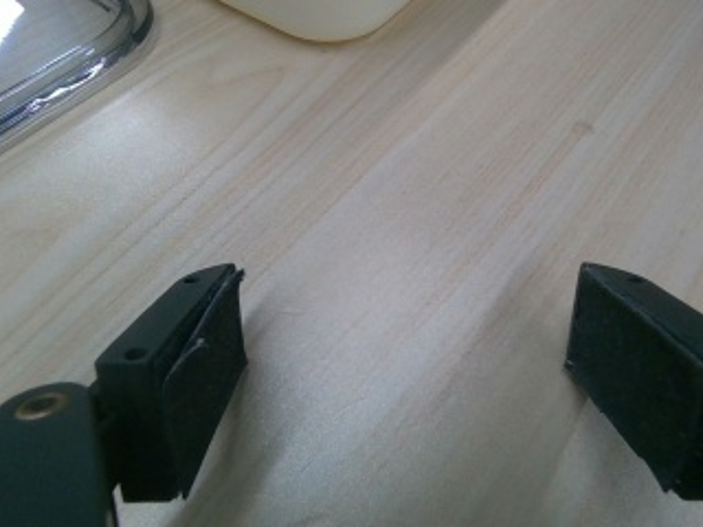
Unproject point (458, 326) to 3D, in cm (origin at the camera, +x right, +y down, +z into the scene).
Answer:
(2.5, 1.4, 11.0)

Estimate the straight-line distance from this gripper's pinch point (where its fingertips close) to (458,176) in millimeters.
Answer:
41

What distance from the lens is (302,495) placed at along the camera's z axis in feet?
0.305

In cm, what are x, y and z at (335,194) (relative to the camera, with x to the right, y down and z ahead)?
(-0.4, -1.9, 12.9)

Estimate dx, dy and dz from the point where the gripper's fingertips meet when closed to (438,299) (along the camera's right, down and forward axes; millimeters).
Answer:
(9, 1, 0)

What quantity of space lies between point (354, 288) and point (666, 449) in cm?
6.9

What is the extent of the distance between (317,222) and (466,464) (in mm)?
67

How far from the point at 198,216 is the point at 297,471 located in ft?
0.224

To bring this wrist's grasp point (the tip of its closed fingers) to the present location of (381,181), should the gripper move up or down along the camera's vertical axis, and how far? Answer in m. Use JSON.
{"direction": "up", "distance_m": 0.030}

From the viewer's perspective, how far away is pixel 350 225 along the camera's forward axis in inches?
4.88

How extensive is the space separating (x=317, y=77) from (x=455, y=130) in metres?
0.047

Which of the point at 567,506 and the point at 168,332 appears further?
the point at 567,506

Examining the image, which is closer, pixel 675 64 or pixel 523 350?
pixel 523 350

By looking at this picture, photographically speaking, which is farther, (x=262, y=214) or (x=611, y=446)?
(x=262, y=214)

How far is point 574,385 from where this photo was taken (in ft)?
0.340

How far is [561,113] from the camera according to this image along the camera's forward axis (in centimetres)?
14.4

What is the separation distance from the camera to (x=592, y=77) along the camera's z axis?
15.2cm

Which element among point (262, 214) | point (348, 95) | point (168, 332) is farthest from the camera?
point (348, 95)

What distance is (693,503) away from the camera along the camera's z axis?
8.5 cm

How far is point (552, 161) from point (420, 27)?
0.226 ft

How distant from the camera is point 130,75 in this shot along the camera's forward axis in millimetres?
151

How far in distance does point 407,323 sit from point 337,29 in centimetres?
9.9

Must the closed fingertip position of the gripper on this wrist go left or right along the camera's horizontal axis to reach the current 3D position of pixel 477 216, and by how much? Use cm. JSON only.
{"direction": "right", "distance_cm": 2.2}

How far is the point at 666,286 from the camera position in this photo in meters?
0.115

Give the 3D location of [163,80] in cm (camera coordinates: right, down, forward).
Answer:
(-5.9, -5.8, 15.0)

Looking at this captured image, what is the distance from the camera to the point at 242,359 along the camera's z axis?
0.104 meters

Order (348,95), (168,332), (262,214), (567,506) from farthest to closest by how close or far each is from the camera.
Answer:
(348,95) > (262,214) > (567,506) > (168,332)
